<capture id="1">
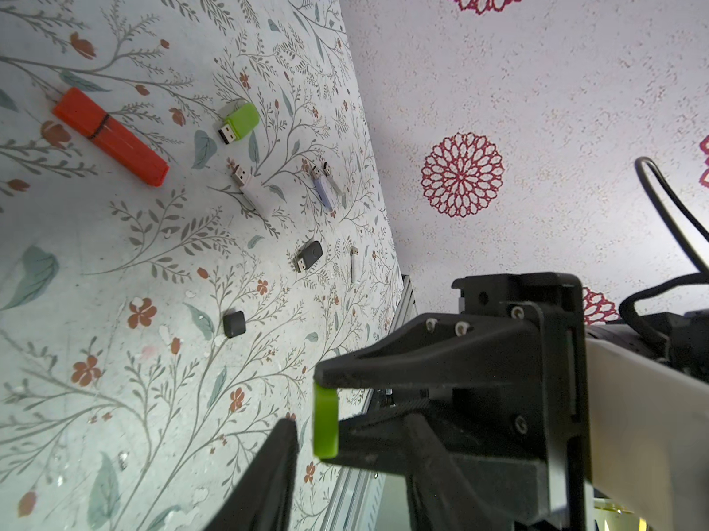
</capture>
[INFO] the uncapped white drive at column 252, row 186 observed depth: 26.8 cm
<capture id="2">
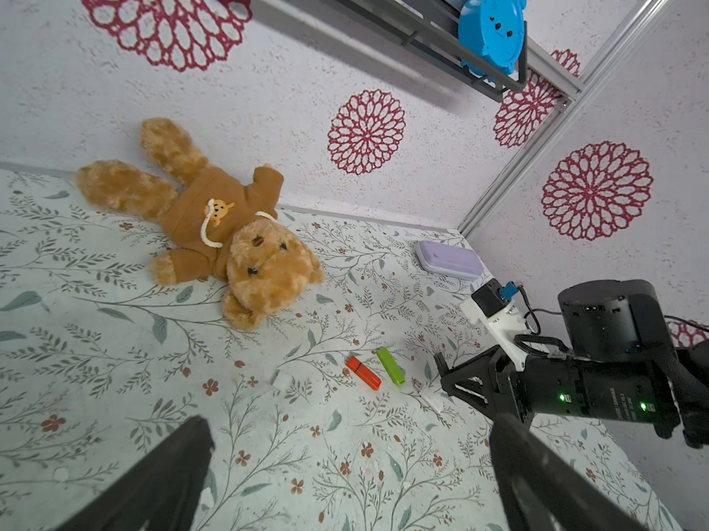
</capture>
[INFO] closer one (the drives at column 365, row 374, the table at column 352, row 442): the table
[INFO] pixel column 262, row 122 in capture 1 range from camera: 30.4 cm
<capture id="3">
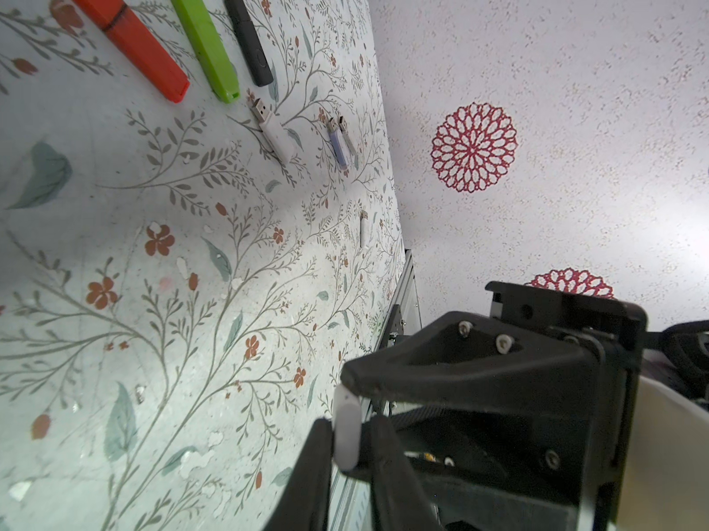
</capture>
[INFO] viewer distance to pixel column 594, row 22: 50.1 cm
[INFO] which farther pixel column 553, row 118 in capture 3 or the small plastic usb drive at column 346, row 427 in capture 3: pixel column 553, row 118 in capture 3
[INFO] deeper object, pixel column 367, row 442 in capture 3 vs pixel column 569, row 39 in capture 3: pixel column 569, row 39 in capture 3
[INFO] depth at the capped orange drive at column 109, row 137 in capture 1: 16.6 cm
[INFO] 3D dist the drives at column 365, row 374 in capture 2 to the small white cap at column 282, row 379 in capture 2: 11.6 cm
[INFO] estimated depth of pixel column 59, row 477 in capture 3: 11.5 cm
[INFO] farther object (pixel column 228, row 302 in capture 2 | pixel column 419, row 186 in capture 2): pixel column 419, row 186 in capture 2
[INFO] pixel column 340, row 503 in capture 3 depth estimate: 31.2 cm
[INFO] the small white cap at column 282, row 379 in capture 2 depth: 37.7 cm
